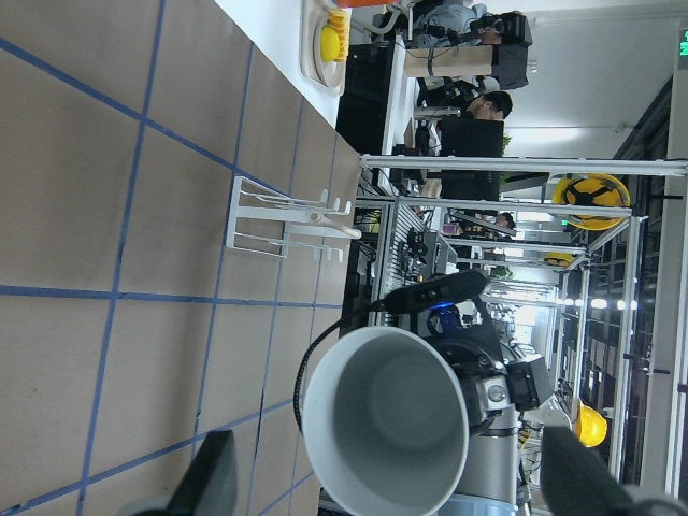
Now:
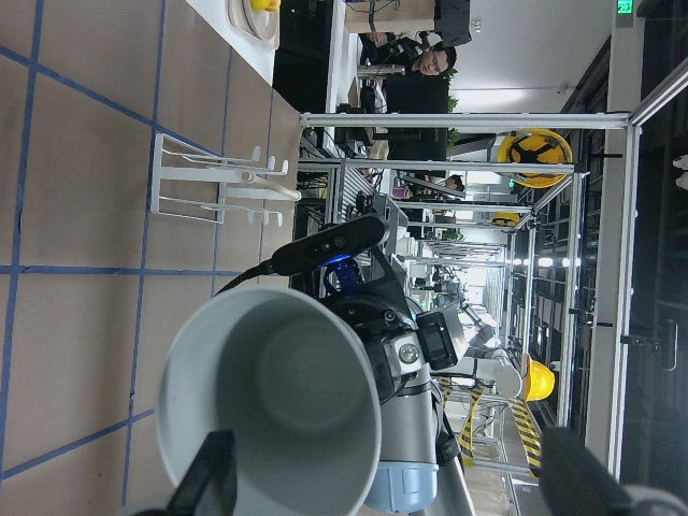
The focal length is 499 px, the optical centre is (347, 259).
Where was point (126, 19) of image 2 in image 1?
[217, 76]
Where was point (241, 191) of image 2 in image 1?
[305, 229]
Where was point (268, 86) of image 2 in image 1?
[333, 130]
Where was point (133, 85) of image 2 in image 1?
[219, 133]
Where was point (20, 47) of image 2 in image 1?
[135, 105]
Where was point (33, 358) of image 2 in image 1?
[122, 375]
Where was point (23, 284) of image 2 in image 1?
[118, 308]
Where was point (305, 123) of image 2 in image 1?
[364, 164]
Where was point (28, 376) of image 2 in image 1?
[116, 392]
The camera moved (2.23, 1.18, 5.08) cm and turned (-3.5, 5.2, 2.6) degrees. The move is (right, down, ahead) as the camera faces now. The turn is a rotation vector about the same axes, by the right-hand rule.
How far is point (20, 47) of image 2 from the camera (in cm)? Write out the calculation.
Same point in image 1: (135, 105)
Lens distortion: small
Without the rotation = (135, 105) rotated by (3.5, -5.2, -2.6) degrees = (66, 75)
Disparity in x = 66 - 20 = 46 px
Pixels from centre = 66 - 347 = -281 px
Depth = (focal length × move right - pixels from centre × move ahead) / disparity = (499 × 2.23 - (-281) × 5.08) / 46 = (1112.77 - (-1427.48)) / 46 = 2540.25 / 46 = 55.2 cm
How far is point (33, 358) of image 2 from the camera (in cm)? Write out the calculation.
Same point in image 1: (122, 375)
Lens distortion: small
Without the rotation = (122, 375) rotated by (3.5, -5.2, -2.6) degrees = (74, 359)
Disparity in x = 74 - 33 = 41 px
Pixels from centre = 74 - 347 = -273 px
Depth = (focal length × move right - pixels from centre × move ahead) / disparity = (499 × 2.23 - (-273) × 5.08) / 41 = (1112.77 - (-1386.84)) / 41 = 2499.61 / 41 = 61.0 cm
